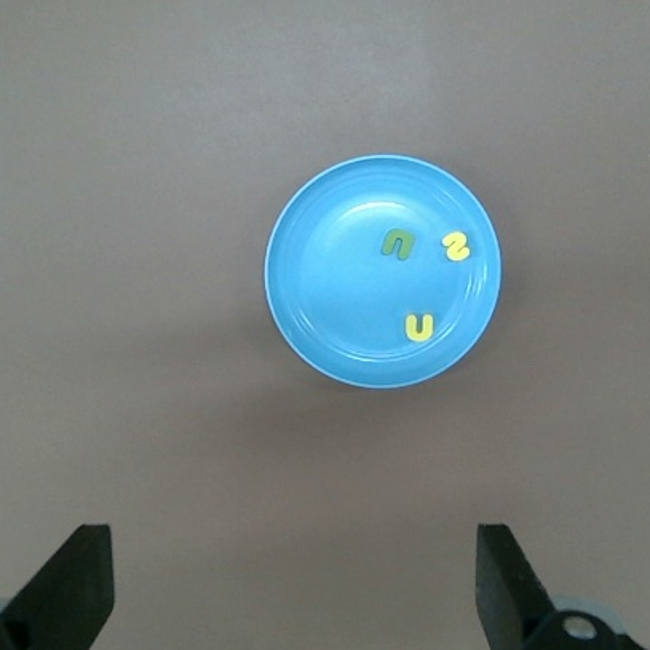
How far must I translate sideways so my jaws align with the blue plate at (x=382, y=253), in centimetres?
Right: 5.0cm

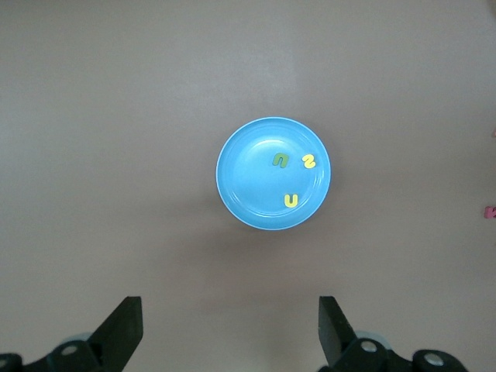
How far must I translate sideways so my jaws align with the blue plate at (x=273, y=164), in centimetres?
Right: 5.0cm

